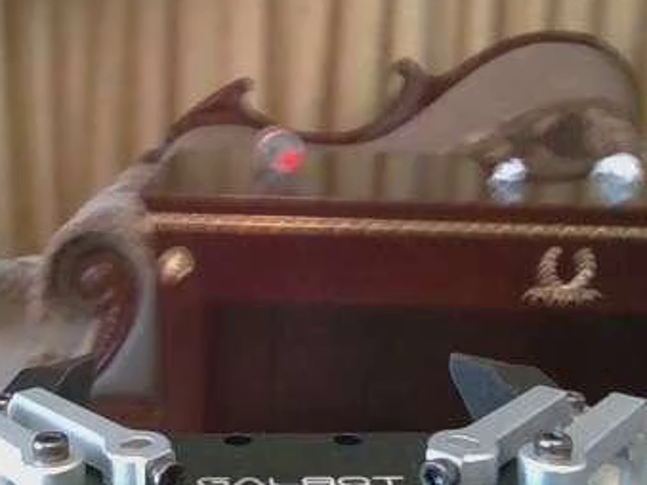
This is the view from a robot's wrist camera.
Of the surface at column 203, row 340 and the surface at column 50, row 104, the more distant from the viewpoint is the surface at column 50, row 104.
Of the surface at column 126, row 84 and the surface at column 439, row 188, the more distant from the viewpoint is the surface at column 126, row 84.
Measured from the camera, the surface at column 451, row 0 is 3.08 m away.
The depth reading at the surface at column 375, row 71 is 3.07 m.
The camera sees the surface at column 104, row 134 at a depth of 3.06 m.
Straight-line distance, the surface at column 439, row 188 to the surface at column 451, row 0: 2.17 m.
